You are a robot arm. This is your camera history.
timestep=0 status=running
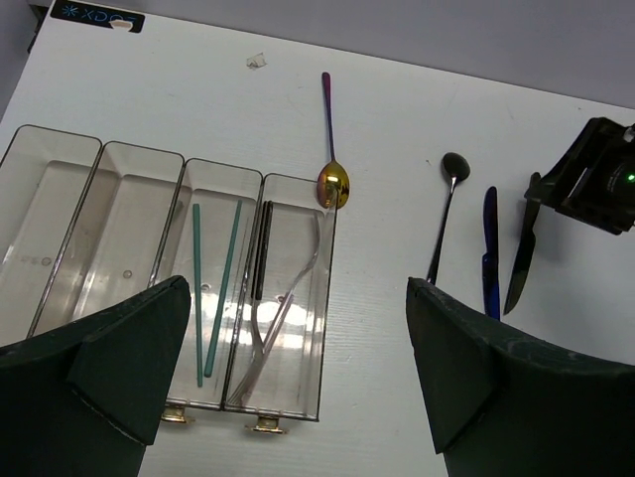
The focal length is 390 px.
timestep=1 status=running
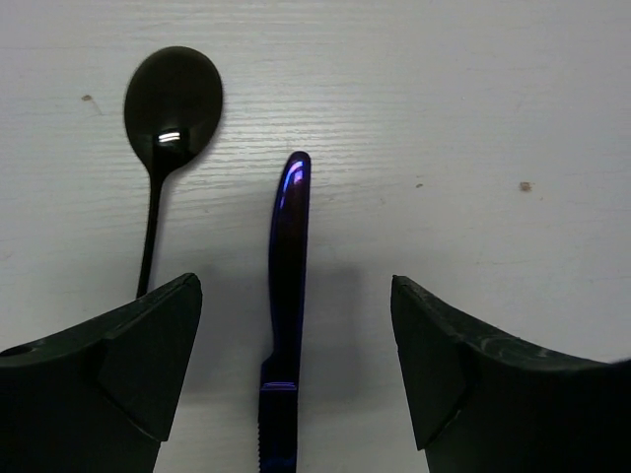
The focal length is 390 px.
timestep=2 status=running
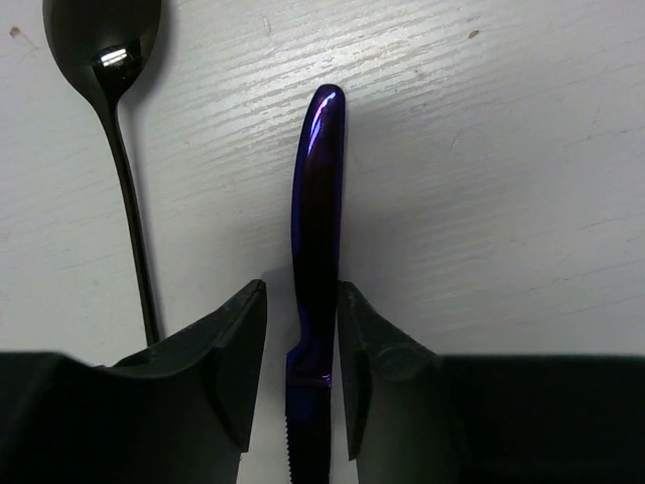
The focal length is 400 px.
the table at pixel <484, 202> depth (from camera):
0.135 m
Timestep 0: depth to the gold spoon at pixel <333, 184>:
0.456 m
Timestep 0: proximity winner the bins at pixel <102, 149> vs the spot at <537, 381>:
The spot at <537, 381>
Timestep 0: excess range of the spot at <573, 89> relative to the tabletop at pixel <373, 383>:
0.206 m
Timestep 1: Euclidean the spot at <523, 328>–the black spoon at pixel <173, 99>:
0.202 m
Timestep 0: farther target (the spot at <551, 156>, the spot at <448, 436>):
The spot at <551, 156>
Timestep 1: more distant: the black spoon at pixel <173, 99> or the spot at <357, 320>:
The spot at <357, 320>
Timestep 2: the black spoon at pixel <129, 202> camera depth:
0.143 m
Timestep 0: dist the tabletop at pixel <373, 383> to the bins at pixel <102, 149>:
0.354 m
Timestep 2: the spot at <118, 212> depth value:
0.149 m
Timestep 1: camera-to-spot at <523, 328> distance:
0.200 m
